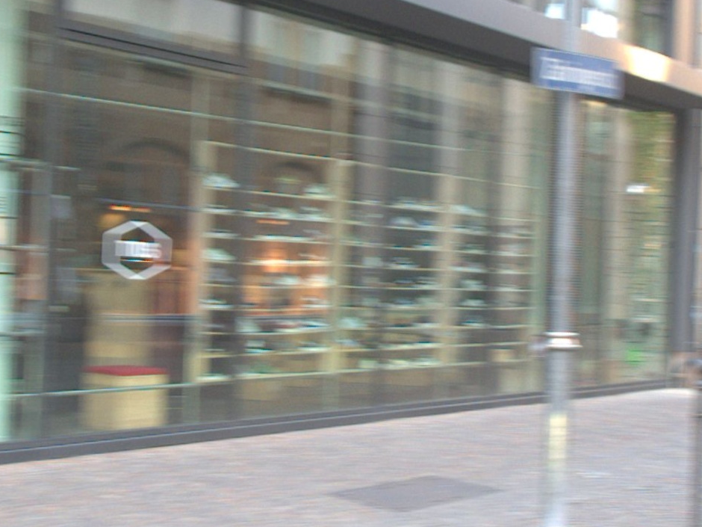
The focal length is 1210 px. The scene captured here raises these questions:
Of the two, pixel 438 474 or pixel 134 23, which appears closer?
pixel 438 474

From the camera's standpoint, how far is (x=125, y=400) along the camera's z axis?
992cm

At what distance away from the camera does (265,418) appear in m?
10.8

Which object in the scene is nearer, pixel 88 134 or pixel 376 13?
pixel 376 13

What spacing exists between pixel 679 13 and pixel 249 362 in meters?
9.25

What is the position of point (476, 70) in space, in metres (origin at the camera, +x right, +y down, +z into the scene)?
(1.44, -2.11, 13.91)

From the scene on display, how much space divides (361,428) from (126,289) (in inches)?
99.0

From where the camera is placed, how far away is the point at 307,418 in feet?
36.7

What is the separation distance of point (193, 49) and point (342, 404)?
3.60 metres

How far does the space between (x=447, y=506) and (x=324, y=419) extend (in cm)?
369

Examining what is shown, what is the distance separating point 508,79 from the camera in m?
14.5

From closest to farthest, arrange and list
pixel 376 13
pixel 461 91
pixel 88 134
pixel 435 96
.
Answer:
pixel 376 13 < pixel 435 96 < pixel 461 91 < pixel 88 134

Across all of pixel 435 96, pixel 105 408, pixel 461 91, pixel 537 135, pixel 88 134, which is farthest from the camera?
pixel 88 134

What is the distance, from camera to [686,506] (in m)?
8.35

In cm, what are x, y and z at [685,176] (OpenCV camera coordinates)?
(478, -119, 1744)

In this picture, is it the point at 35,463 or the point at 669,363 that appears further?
the point at 669,363

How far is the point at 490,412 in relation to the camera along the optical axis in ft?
42.0

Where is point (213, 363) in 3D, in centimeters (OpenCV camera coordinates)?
(-144, 100, 1258)

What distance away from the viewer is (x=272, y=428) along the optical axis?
424 inches

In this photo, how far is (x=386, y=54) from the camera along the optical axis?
12.6 meters

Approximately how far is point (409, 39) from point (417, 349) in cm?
400

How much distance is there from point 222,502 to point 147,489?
0.62 metres

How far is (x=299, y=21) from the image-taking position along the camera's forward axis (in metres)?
11.6
